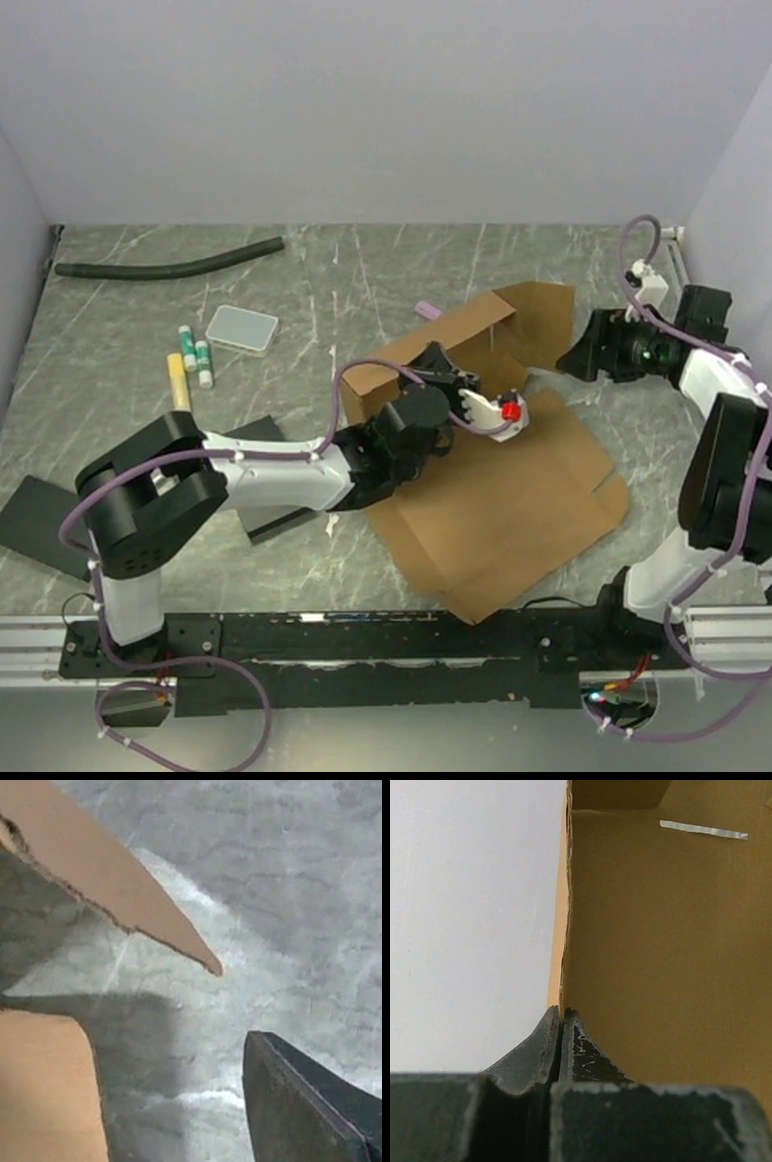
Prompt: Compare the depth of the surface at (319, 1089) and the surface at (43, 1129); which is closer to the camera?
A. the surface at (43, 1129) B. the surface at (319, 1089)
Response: B.

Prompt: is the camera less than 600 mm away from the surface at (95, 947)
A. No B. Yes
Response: B.

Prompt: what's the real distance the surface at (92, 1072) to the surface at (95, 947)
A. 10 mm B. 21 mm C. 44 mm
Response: C.

